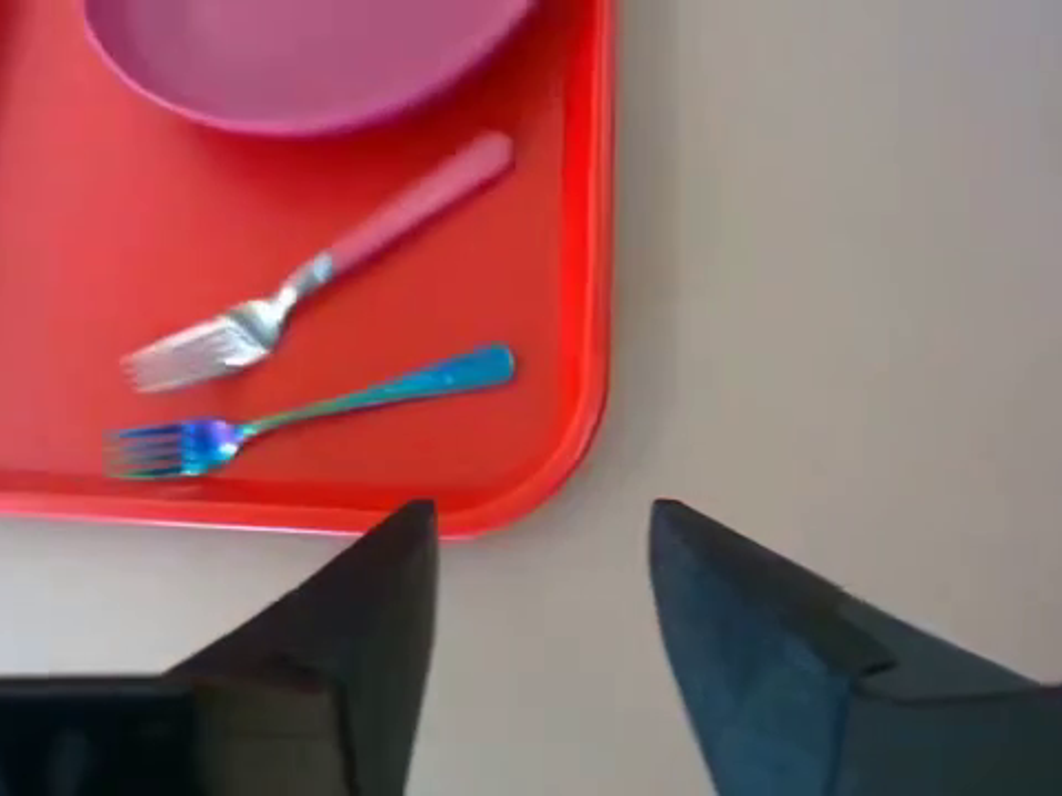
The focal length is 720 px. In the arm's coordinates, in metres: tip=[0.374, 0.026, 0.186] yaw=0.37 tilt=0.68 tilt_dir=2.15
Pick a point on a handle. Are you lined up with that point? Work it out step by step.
Handle: at (465, 173)
Going straight down, the gripper lands at: (587, 596)
Error right in the image: about -0.045 m
Error up in the image: about 0.185 m
Image right, in the arm's axes = (cos(yaw), sin(yaw)) = (cos(0.37), sin(0.37)) = (0.932, 0.362)
Image up, in the arm's axes = (-sin(yaw), cos(yaw)) = (-0.362, 0.932)
Move = error right * image right + error up * image up = -0.045 * (0.932, 0.362) + 0.185 * (-0.362, 0.932) = (-0.109, 0.156) m
Target = tip + move = (0.374, 0.026) + (-0.109, 0.156) = (0.265, 0.182) m
Length of the move = sqrt((-0.109)^2 + 0.156^2) = 0.190 m
Lined up (within 0.02 m)? 0.190 >= 0.02, so no
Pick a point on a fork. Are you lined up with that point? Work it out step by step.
Fork: at (186, 449)
Going straight down, the gripper lands at: (587, 596)
Error right in the image: about -0.172 m
Error up in the image: about 0.062 m
Image right, in the arm's axes = (cos(yaw), sin(yaw)) = (cos(0.37), sin(0.37)) = (0.932, 0.362)
Image up, in the arm's axes = (-sin(yaw), cos(yaw)) = (-0.362, 0.932)
Move = error right * image right + error up * image up = -0.172 * (0.932, 0.362) + 0.062 * (-0.362, 0.932) = (-0.183, -0.004) m
Target = tip + move = (0.374, 0.026) + (-0.183, -0.004) = (0.191, 0.022) m
Length of the move = sqrt((-0.183)^2 + (-0.004)^2) = 0.183 m
Lined up (within 0.02 m)? 0.183 >= 0.02, so no
